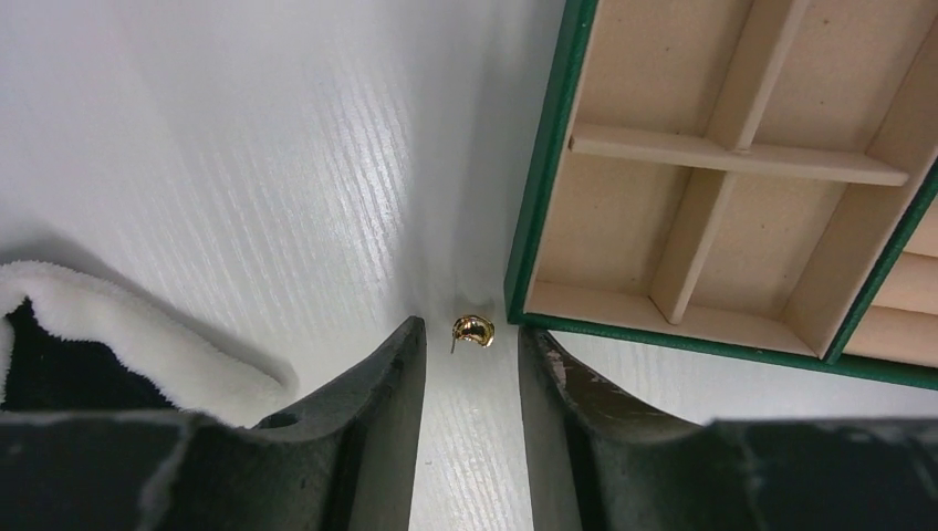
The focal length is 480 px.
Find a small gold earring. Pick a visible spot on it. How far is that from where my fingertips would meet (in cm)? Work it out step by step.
Where the fingertips would meet: at (470, 326), depth ≈ 14.9 cm
Small gold earring: at (473, 331), depth ≈ 15.0 cm
Ahead = object depth - fingertip depth = 15.0 - 14.9 = 0.1 cm
Right of the fingertips ≈ 0.1 cm
Down from the fingertips ≈ 0.2 cm
Straight-line distance = √(ahead² + right² + down²) = √(0.1² + 0.1² + 0.2²) = 0.2 cm
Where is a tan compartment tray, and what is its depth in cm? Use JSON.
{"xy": [541, 199], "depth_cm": 11.2}
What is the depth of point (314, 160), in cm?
13.1
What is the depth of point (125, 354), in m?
0.145
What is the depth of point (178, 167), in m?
0.132
